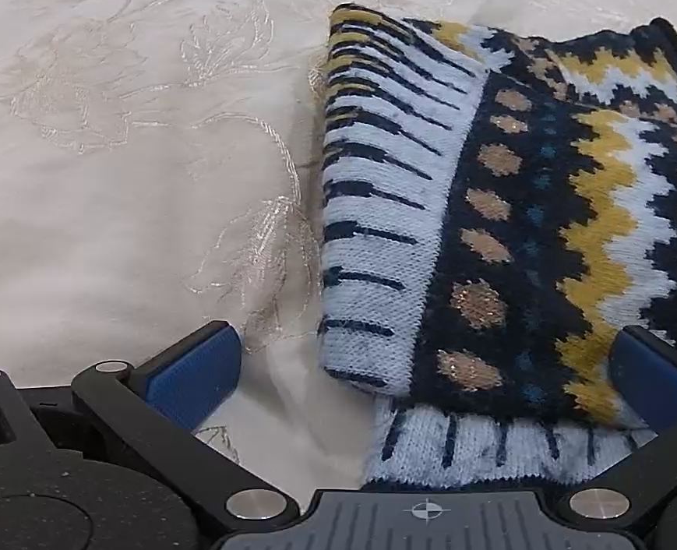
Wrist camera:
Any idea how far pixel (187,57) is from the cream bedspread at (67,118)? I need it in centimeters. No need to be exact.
5

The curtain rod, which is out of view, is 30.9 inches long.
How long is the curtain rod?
The curtain rod is 30.9 inches long.

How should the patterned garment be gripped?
Gently, by a folded edge.

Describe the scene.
A folded knit garment with a bold pattern in dark navy, pale blue-grey, mustard and tan lies on a cream fabric with embroidered flowers and leaves. A black gripper with blue finger pads reaches in from the bottom of the view.

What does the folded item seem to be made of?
It seems to be made of knitted yarn.

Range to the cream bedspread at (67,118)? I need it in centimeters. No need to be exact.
15

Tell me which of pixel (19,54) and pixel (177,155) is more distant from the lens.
pixel (19,54)

